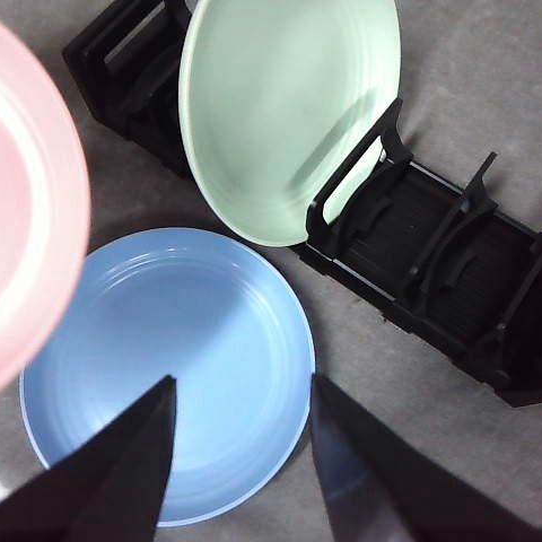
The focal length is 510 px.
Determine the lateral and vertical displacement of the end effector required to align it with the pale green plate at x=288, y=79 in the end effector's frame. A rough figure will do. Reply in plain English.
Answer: You'd go 3cm right and 7cm up.
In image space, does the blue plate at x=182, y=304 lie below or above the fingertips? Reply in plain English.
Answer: The blue plate at x=182, y=304 appears above the fingertips in the picture.
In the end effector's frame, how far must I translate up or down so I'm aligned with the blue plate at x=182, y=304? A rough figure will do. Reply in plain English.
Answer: Shift 9cm down.
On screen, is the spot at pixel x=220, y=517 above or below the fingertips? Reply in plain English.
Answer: The spot at pixel x=220, y=517 appears below the fingertips in the photo.
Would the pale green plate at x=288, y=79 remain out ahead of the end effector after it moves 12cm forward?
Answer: yes
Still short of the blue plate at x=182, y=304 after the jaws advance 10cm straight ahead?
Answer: yes
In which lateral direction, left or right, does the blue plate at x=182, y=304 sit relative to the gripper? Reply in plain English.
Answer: Left!
